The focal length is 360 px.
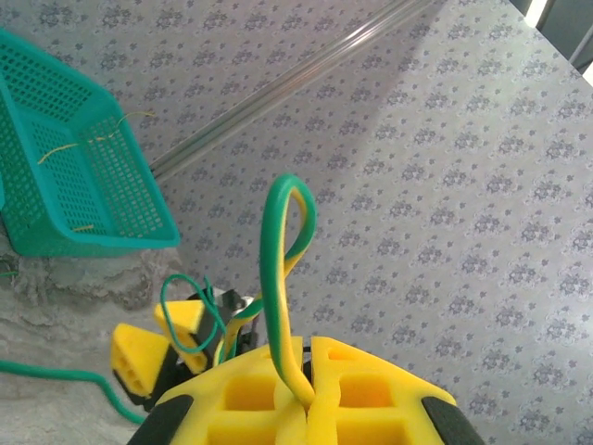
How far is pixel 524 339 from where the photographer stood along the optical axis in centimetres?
68.4

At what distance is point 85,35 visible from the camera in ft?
1.97

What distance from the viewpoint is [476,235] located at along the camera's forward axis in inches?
29.16

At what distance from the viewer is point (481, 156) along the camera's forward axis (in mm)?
765

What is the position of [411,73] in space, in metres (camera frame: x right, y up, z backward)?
(0.258, 0.348, -0.843)

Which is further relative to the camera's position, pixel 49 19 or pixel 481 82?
pixel 481 82

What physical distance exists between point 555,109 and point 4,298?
98.5 cm

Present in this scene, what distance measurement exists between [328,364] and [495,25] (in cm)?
97.3

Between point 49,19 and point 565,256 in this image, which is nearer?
point 49,19

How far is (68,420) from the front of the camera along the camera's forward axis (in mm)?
417

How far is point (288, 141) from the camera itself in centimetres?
90.2

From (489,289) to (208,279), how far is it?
2.064 ft

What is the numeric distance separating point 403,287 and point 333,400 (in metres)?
0.74

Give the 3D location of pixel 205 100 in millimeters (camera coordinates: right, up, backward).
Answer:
(-226, 289, -857)

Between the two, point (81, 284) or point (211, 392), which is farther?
point (81, 284)

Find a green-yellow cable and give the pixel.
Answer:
(279,251)

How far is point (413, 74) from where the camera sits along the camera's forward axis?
841mm

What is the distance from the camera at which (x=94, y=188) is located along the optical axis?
0.68 meters
